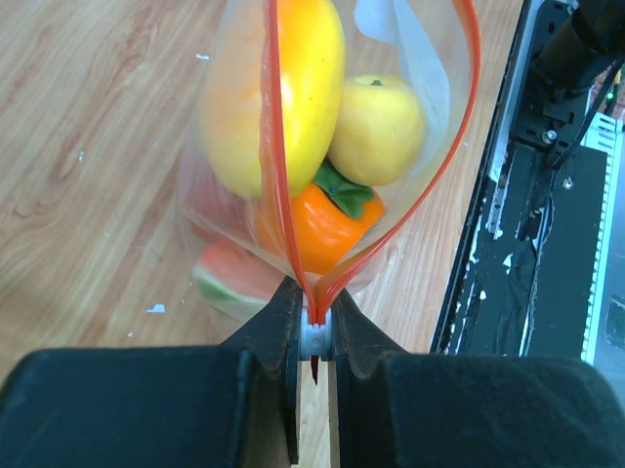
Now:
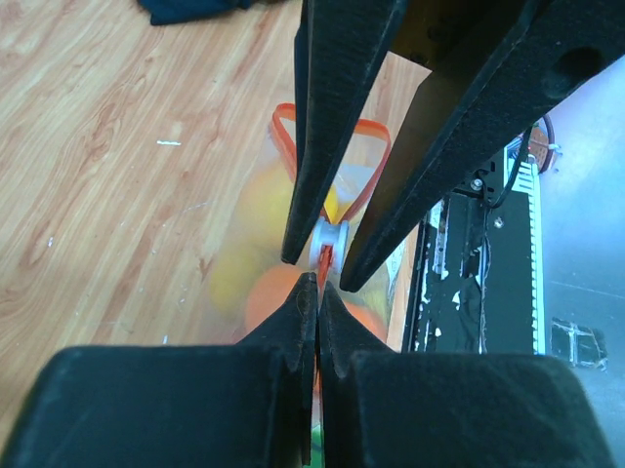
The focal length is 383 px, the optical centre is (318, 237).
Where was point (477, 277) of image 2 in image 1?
[534, 241]
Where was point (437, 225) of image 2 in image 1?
[496, 179]
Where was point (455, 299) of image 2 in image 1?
[506, 262]
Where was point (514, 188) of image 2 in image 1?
[591, 146]
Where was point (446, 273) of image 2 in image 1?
[500, 233]
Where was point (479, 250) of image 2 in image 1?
[540, 211]
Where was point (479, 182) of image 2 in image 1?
[552, 134]
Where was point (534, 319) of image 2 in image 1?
[592, 293]
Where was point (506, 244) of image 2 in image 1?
[572, 208]
